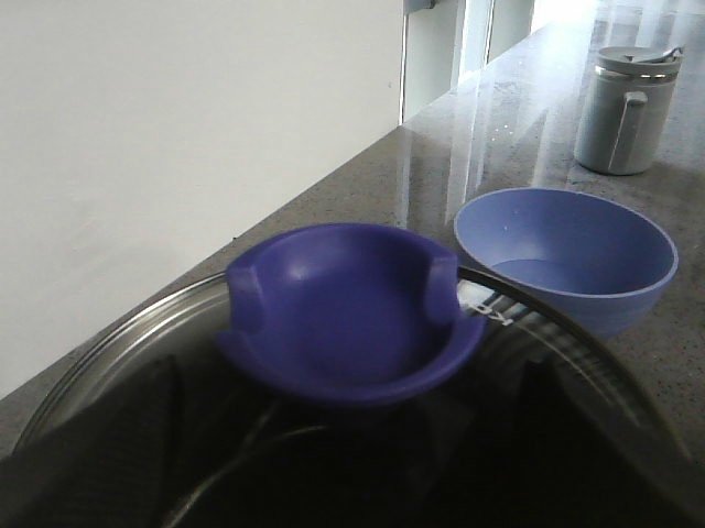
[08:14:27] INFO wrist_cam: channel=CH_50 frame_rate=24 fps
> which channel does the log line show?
it's CH_50
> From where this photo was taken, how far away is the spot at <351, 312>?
13.1 cm
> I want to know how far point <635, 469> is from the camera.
7.9 cm
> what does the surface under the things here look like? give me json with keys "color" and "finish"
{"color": "grey", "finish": "shiny"}
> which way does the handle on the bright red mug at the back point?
the mug at the back isn't red, it's a silvery grey one, and its handle faces roughly toward the camera.
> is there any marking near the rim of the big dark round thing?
yes, there's some pale marking near its rim, just to the right of the purple thing.
